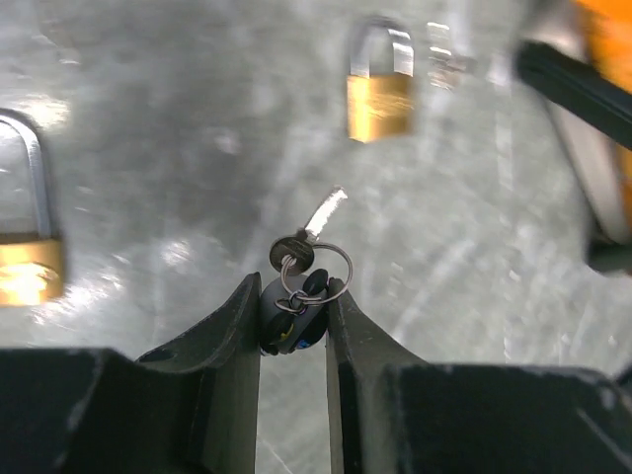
Q1. Tell me how far into the scene the surface at (x=258, y=312) sits, measured from the camera. In millimeters, please. Roughly is fine. Spell it out.
A1. One hundred eleven millimetres

Q2. i need the depth for the surface at (x=117, y=132)
In millimeters, please. Roughly is fine. Spell it out.
A2. One hundred fifty-nine millimetres

Q3. Work out how far the surface at (x=430, y=136) is from the camera's viewpoint. In millimeters, please. Roughly is fine. Spell it out.
A3. Two hundred thirty-two millimetres

